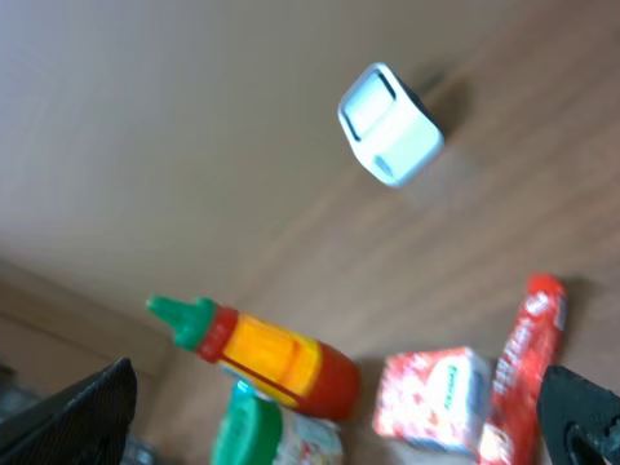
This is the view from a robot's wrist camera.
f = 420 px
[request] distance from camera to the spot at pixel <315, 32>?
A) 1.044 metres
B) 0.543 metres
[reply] B)
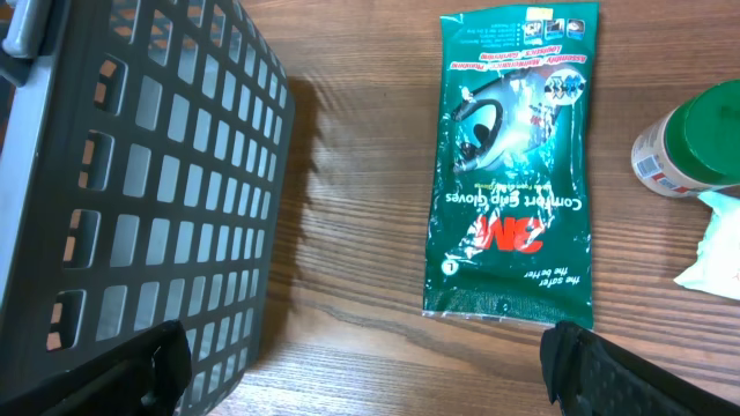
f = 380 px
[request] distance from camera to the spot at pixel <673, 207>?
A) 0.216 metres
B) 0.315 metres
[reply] B)
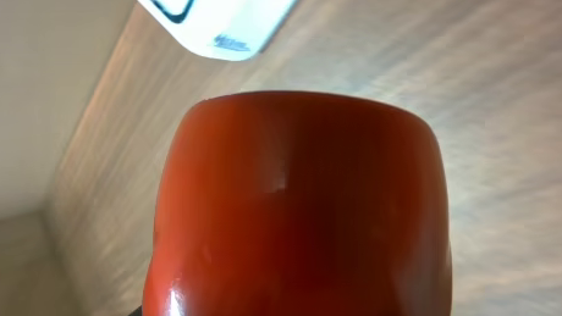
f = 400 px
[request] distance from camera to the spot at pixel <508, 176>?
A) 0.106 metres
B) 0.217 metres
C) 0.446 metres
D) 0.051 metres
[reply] B)
